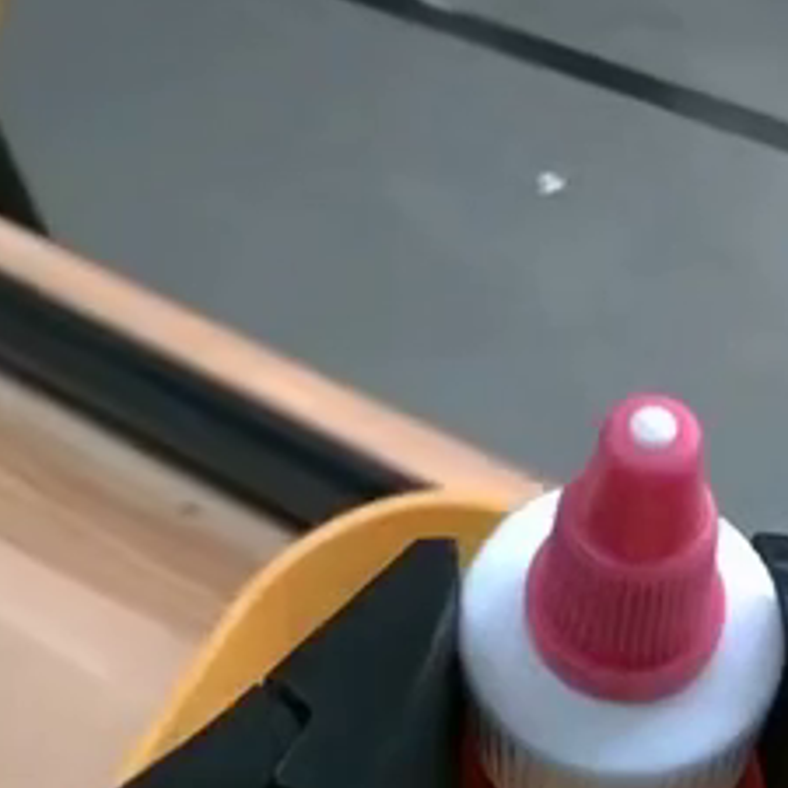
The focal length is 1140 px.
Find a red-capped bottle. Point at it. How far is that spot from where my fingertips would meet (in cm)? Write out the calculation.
Where the fingertips would meet: at (615, 581), depth ≈ 10.9 cm
Red-capped bottle: at (618, 674), depth ≈ 8.3 cm
Ahead = object depth − fingertip depth = 8.3 − 10.9 = -2.6 cm
Right of the fingertips ≈ -0.2 cm
Down from the fingertips ≈ 0.2 cm
Distance = √(ahead² + right² + down²) = √((-2.6)² + (-0.2)² + 0.2²) = 2.6 cm
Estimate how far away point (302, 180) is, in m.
1.622
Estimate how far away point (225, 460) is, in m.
0.278
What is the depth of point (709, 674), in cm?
8.5
